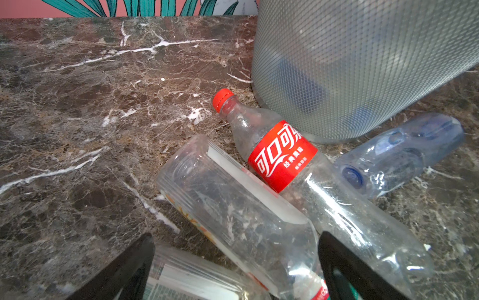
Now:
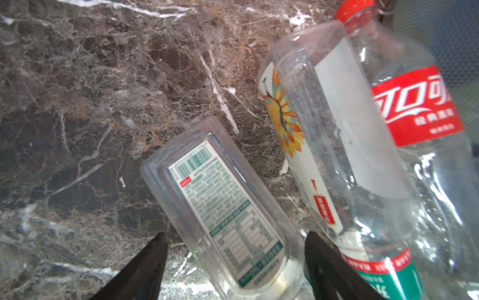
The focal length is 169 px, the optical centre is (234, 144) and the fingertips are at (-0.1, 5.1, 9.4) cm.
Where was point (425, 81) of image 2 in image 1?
[276, 137]
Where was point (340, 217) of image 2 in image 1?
[272, 279]
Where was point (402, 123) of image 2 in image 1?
[278, 170]
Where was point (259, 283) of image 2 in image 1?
out of view
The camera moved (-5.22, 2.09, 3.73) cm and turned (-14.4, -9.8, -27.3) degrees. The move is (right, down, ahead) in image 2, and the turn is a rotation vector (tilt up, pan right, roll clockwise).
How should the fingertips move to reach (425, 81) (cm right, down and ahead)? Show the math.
Same point in image 1: (276, 137)
Lens distortion: small
With the camera's turn undone = (276, 137) rotated by (14.4, 9.8, 27.3) degrees = (318, 123)
Parallax in x = 318 − 425 = -107 px
Pixels from centre = 318 − 234 = 84 px
Depth = (focal length × move right − pixels from centre × move ahead) ÷ parallax = (169 × (-5.22) − 84 × 3.73) ÷ (-107) = (-882.18 − 313.32) ÷ (-107) = -1195.5 ÷ (-107) = 11.2 cm
Right of the camera ≈ 12.8 cm
Down from the camera ≈ -3.9 cm
From the fingertips = (right, down, depth) − fingertips = (12.8, -3.9, 11.2) − (-0.1, 5.1, 9.4) = (12.9, -9.0, 1.8) cm
If I closed now, would that point be between the fingertips? no
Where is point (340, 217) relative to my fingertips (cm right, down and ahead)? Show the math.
Same point in image 1: (272, 279)
Lens distortion: small
With the camera's turn undone = (272, 279) rotated by (14.4, 9.8, 27.3) degrees = (245, 231)
Parallax in x = 245 − 340 = -95 px
Pixels from centre = 245 − 234 = 11 px
Depth = (focal length × move right − pixels from centre × move ahead) ÷ parallax = (169 × (-5.22) − 11 × 3.73) ÷ (-95) = (-882.18 − 41.03) ÷ (-95) = -923.21 ÷ (-95) = 9.7 cm
Right of the camera ≈ 6.1 cm
Down from the camera ≈ 3.9 cm
From the fingertips = (right, down, depth) − fingertips = (6.1, 3.9, 9.7) − (-0.1, 5.1, 9.4) = (6.2, -1.2, 0.3) cm
If I closed now, would that point be between the fingertips? no
